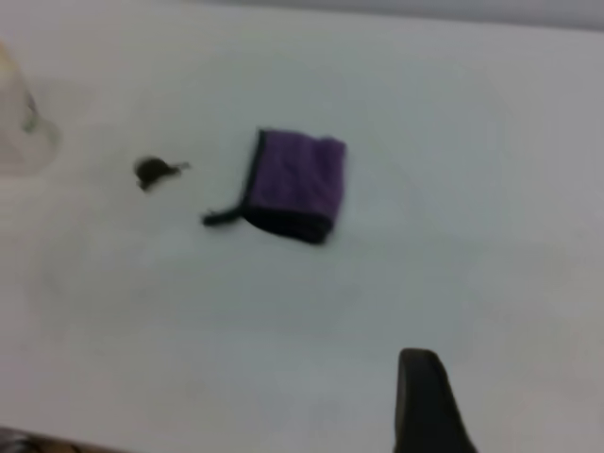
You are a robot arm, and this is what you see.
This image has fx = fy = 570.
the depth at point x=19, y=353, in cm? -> 53.0 centimeters.
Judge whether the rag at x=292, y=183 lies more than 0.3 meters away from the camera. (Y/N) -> Y.
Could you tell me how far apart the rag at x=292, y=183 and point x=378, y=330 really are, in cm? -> 17.4 centimeters.
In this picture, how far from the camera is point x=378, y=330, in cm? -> 51.7 centimeters.
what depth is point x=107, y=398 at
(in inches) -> 19.8 inches.
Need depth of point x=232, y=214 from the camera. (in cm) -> 58.7 centimeters.
